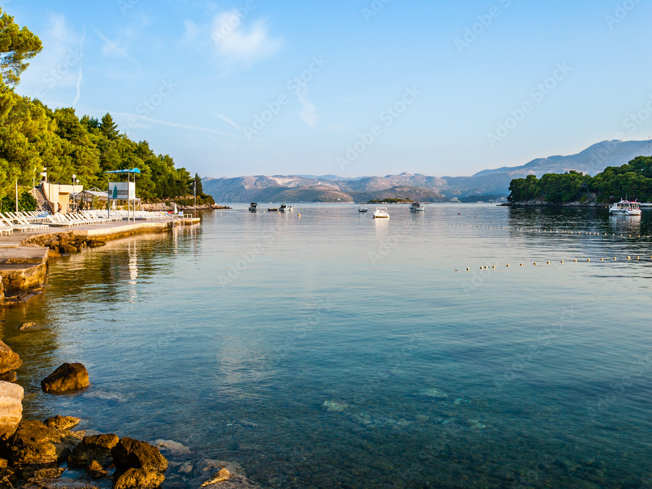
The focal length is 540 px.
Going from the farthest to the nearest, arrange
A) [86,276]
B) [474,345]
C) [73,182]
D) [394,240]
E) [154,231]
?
[73,182], [154,231], [394,240], [86,276], [474,345]

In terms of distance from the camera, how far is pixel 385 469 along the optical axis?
7.21 meters

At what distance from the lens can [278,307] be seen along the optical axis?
692 inches

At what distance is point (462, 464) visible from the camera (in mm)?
7361

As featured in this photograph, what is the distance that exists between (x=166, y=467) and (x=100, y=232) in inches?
1541

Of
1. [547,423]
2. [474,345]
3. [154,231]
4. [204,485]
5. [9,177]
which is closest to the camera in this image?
[204,485]

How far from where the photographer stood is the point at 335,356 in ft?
39.6

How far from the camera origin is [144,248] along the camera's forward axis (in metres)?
37.6

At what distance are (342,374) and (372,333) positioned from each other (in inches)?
135

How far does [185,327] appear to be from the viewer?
48.5ft

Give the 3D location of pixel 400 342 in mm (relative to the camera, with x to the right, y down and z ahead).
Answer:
(1851, 2433, 13259)

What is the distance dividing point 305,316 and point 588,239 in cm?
4083

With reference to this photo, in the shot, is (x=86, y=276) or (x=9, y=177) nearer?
(x=86, y=276)

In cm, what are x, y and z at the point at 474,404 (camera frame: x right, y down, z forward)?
(260, 279, 936)

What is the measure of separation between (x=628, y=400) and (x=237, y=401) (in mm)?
6950

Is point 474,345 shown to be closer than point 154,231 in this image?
Yes

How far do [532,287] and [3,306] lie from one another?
19231 millimetres

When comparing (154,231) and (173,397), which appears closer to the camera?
(173,397)

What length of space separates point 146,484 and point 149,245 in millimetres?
35244

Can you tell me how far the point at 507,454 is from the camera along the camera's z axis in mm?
7593

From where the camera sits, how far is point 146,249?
37.1 metres

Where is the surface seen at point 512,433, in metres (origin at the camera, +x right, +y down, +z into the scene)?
(2.87, 2.92, 8.25)

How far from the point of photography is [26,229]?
36.9 m
